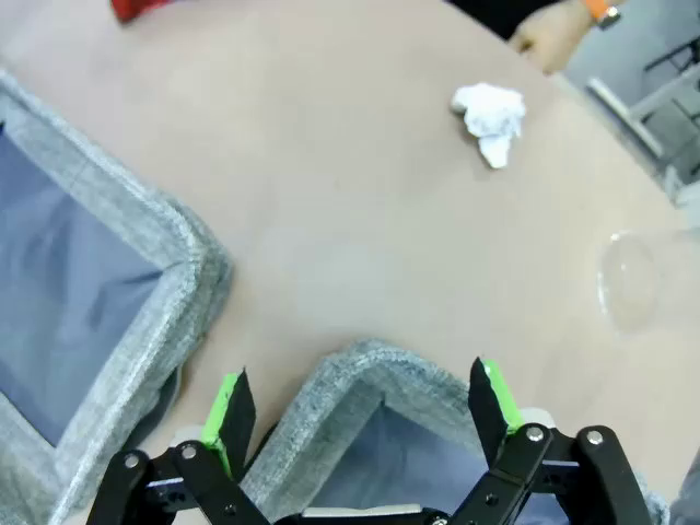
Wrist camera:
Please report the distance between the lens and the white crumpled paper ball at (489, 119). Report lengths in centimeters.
Around 26.0 cm.
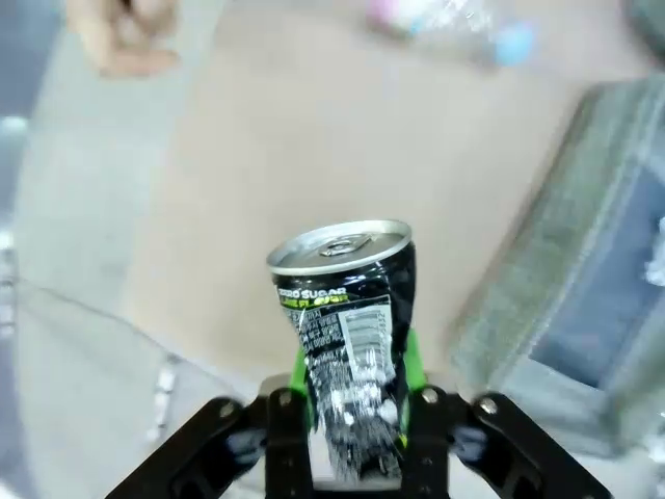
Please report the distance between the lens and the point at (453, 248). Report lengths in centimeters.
Around 27.7 cm.
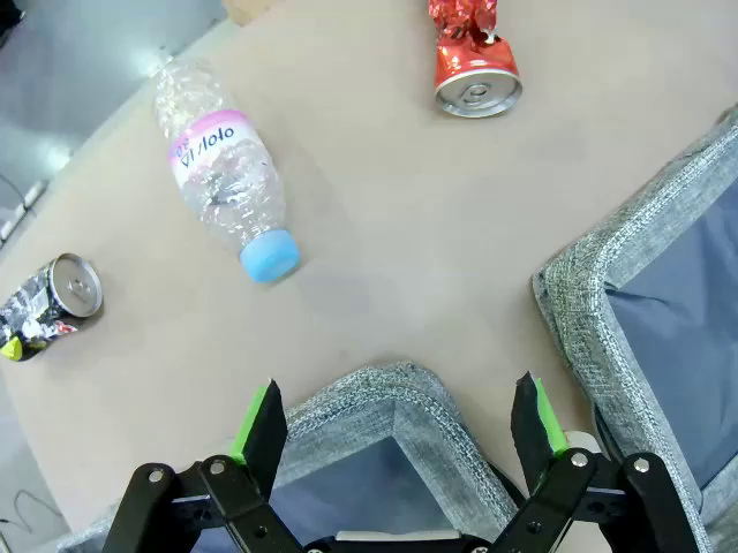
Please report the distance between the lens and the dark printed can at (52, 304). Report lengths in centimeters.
Around 23.5 cm.
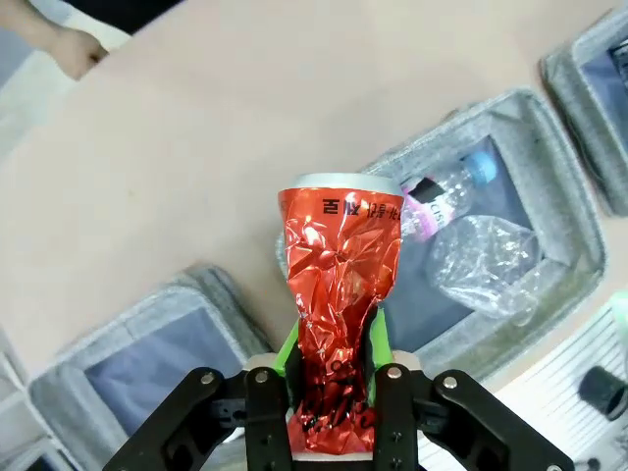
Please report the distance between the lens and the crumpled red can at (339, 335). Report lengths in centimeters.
Around 12.1 cm.
